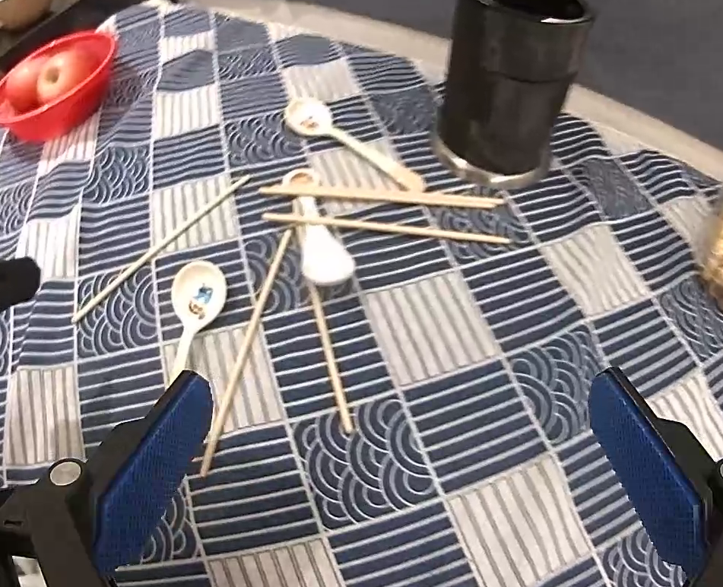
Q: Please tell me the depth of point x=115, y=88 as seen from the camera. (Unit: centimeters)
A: 46.4 cm
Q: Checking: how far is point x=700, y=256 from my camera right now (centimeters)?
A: 33.3 cm
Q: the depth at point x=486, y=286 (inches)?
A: 13.1 in
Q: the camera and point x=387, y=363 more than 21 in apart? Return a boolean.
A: false
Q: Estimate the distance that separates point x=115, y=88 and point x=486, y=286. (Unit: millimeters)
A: 471 mm
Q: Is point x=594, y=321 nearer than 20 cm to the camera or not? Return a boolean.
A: false
